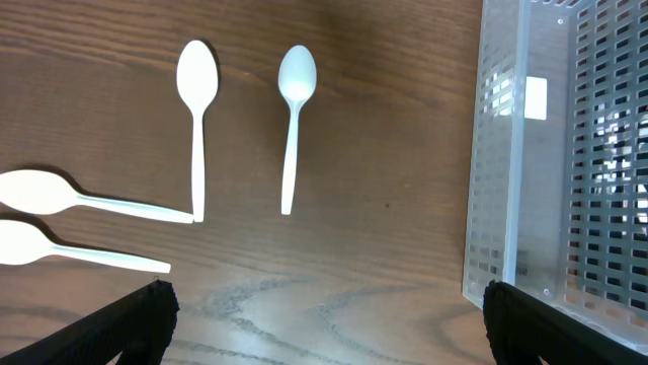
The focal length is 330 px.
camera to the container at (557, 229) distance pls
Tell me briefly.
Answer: 34.2 cm.
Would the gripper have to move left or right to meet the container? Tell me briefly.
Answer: Right, no doubt.
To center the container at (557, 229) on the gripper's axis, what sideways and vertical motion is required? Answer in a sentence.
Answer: The in-plane displacement from the gripper axis to the container at (557, 229) amounts to 24.2 cm to the right and 12.2 cm down.
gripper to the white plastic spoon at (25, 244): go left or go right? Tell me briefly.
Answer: Left, I think.
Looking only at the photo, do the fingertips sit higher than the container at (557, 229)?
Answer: No.
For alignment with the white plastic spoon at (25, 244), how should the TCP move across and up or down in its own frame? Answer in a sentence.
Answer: In the tool frame, pointing the fingers straight at the white plastic spoon at (25, 244) calls for a shift of 26.7 cm to the left and 10.4 cm down.
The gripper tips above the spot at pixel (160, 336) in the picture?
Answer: Yes.
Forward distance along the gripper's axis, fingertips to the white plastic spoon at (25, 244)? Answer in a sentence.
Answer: The white plastic spoon at (25, 244) is 16.4 cm ahead.
